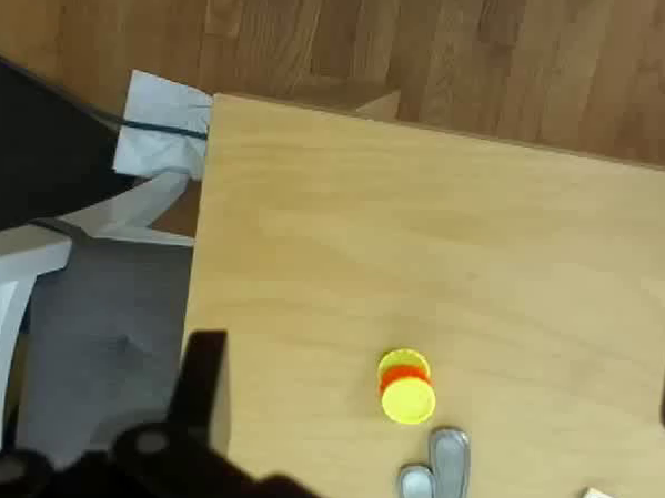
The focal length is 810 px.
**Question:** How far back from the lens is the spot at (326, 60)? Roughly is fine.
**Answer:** 125 cm.

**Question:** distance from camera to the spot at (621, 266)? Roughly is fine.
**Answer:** 47 cm.

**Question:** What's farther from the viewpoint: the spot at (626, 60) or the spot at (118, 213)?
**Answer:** The spot at (626, 60).

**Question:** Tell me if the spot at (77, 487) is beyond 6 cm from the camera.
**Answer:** Yes.

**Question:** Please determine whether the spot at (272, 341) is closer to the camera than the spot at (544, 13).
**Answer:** Yes.

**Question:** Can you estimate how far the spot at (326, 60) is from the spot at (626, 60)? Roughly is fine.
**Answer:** 43 cm.

